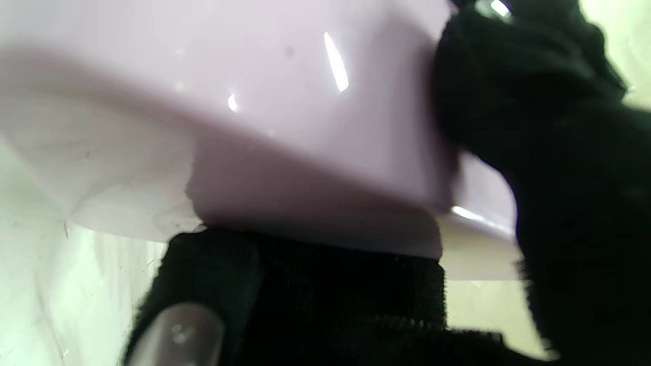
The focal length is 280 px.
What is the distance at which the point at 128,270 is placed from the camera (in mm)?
313

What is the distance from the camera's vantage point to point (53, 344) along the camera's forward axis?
0.712ft

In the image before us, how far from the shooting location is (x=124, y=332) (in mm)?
334

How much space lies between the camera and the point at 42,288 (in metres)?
0.195

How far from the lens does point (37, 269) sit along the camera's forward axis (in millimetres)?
187

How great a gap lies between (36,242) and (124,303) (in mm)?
174

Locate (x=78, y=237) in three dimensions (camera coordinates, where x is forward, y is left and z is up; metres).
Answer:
(0.220, 0.197, -0.043)

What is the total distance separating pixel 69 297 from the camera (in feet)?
0.735

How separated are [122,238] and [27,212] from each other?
0.395ft

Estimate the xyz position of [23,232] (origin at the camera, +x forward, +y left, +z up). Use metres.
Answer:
(0.170, 0.188, -0.030)

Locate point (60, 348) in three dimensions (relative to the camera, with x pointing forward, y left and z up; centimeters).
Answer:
(22.6, 22.0, -13.7)

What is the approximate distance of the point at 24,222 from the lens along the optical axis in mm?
170

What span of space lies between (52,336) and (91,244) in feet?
0.238

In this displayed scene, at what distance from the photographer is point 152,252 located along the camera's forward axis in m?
0.363

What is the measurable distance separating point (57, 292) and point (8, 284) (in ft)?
0.158

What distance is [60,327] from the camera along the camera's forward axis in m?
0.222
